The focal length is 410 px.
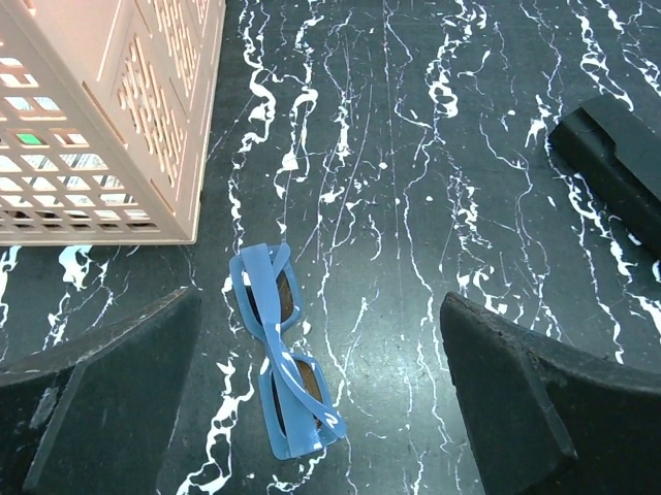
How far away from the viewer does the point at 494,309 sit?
0.983 feet

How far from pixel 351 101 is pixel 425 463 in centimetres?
30.3

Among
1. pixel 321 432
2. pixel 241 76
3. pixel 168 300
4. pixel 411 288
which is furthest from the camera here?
pixel 241 76

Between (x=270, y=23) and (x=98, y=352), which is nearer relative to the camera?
(x=98, y=352)

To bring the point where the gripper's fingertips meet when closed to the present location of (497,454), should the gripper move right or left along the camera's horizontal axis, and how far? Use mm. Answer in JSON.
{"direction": "right", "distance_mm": 46}

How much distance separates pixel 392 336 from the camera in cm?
29.2

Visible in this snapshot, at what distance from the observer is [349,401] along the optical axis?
0.274 m

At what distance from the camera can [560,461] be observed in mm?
74

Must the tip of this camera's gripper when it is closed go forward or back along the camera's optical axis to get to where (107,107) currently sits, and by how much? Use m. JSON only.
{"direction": "forward", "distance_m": 0.047}

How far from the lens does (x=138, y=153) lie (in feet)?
0.748

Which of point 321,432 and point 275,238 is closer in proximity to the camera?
point 321,432

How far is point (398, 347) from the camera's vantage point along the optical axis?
0.947 ft

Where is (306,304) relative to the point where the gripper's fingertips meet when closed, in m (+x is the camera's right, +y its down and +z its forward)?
(-0.011, 0.021, 0.152)

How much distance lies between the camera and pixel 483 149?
1.168 feet

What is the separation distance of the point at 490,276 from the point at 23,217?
0.348m

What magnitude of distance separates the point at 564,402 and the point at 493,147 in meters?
0.325

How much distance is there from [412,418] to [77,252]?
0.922 feet

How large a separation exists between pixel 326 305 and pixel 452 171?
160 mm

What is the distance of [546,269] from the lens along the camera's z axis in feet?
1.023

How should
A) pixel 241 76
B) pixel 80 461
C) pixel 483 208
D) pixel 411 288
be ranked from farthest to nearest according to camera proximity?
pixel 241 76 → pixel 483 208 → pixel 411 288 → pixel 80 461

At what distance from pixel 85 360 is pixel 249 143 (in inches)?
11.80

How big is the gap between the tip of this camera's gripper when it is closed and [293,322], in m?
0.150

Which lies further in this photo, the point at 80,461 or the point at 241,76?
the point at 241,76

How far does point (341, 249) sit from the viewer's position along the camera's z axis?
0.319 metres

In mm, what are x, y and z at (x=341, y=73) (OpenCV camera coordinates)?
(18, -171, 391)

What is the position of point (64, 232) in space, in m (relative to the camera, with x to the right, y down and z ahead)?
(-0.195, -0.013, 0.303)

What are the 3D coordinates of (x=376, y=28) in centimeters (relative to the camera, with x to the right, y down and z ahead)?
(5.5, -23.0, 41.6)
